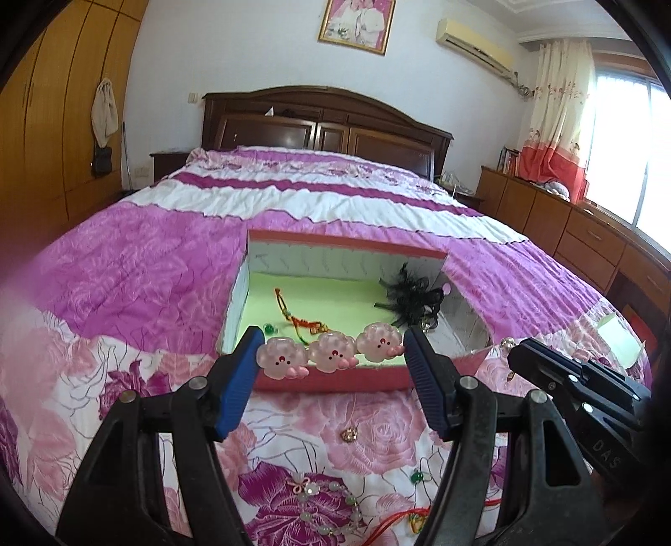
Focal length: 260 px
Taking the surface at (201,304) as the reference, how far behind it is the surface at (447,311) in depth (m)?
approximately 0.05 m

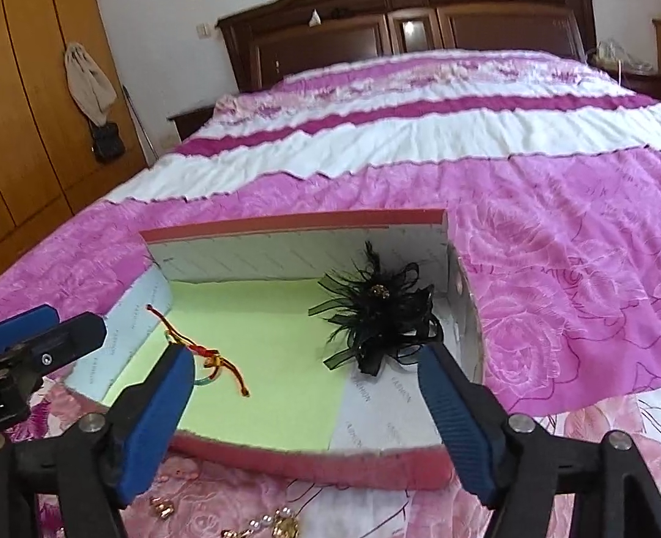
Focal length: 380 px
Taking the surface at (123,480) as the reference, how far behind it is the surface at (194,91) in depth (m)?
approximately 1.97 m

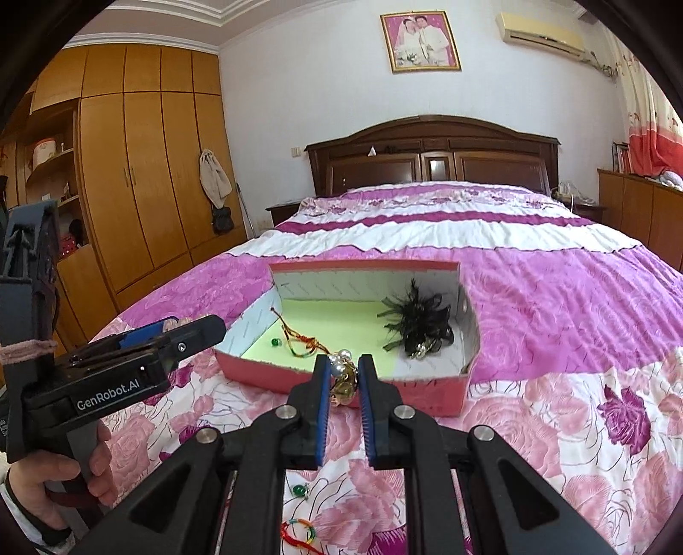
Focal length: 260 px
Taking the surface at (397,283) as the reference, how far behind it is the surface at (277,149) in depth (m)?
approximately 1.73 m

